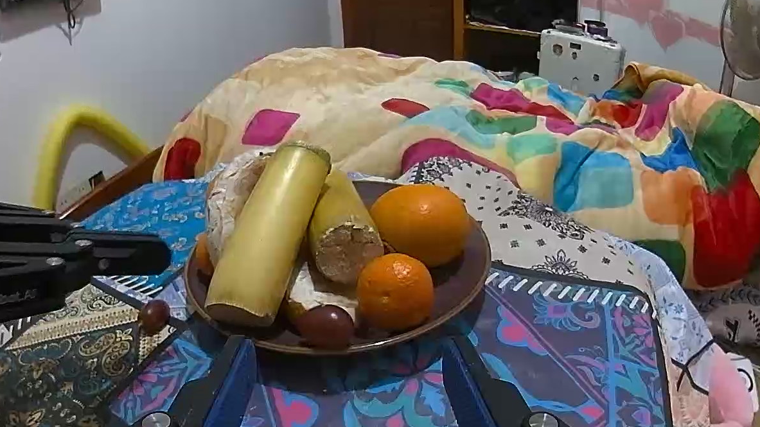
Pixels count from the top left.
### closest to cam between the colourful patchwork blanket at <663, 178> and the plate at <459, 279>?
plate

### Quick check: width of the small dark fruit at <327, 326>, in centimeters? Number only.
1.9

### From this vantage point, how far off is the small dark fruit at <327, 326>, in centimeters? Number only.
17.3

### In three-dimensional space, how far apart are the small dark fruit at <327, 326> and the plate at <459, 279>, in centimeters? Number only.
9.2

